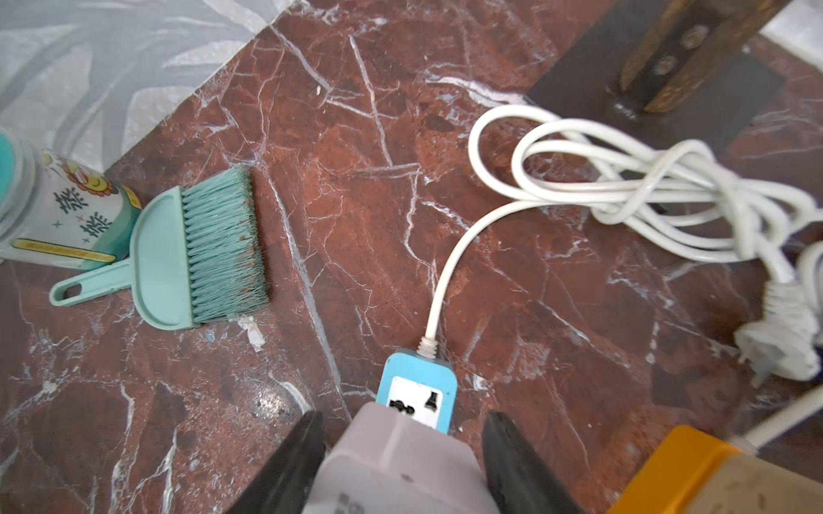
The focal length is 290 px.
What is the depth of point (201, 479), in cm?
21.9
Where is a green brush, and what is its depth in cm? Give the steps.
Location: (190, 270)
Edge pixels: (143, 210), (169, 330)
Apparent size = sqrt((169 - 143)^2 + (330 - 210)^2) = 123 px
Real size ≈ 10.7 cm
Depth = focal length * real size / apparent size = 290 * 10.7 / 123 = 25.2 cm
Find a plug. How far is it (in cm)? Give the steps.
Location: (418, 382)
Edge pixels: (381, 378), (454, 399)
Apparent size = sqrt((454 - 381)^2 + (399 - 378)^2) = 76 px
Real size ≈ 4.9 cm
Depth = focal length * real size / apparent size = 290 * 4.9 / 76 = 18.7 cm
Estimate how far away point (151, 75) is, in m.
0.30
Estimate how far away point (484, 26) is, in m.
0.27
